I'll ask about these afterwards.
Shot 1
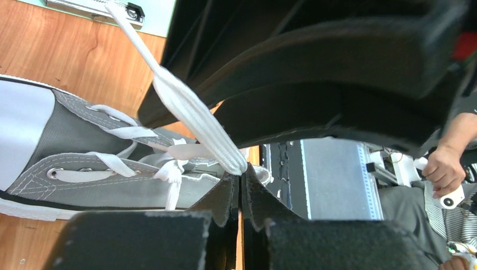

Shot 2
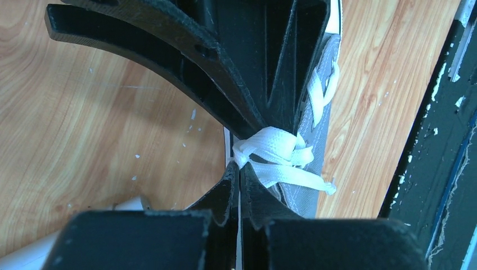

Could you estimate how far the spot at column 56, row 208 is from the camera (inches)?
approx. 7.3 inches
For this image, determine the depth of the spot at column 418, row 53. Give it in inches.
approx. 9.7 inches
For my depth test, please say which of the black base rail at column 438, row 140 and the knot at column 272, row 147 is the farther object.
the black base rail
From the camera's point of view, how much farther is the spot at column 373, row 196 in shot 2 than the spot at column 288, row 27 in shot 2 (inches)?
approx. 5.7 inches
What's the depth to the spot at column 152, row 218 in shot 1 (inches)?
approx. 1.3 inches
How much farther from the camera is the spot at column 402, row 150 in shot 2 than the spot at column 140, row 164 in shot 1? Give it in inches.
3.0 inches
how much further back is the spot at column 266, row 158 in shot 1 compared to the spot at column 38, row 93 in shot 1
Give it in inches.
approx. 9.3 inches
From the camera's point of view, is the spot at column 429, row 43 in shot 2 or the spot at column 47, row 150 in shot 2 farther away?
the spot at column 429, row 43 in shot 2
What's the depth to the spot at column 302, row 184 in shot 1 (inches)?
approx. 17.5 inches
